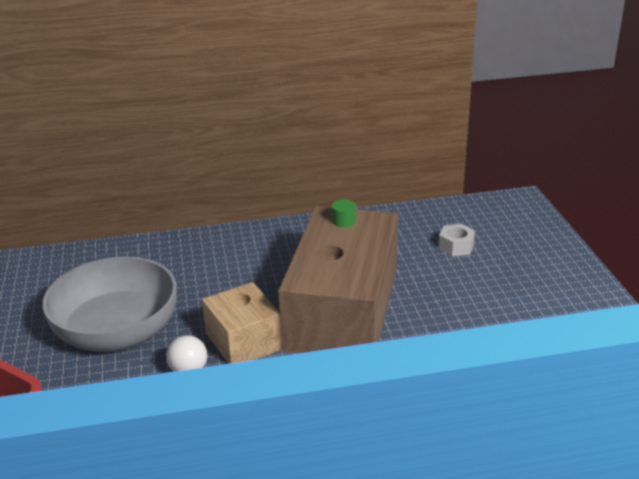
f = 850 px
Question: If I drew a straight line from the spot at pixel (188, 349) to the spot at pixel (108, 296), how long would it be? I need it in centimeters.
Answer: About 17.3 centimeters.

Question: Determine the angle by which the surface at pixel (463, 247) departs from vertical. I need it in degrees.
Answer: About 0°.

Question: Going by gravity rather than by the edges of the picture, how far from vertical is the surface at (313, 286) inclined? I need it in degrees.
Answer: About 90°.

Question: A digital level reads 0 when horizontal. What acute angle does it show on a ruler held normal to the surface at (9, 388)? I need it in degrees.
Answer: About 0°.

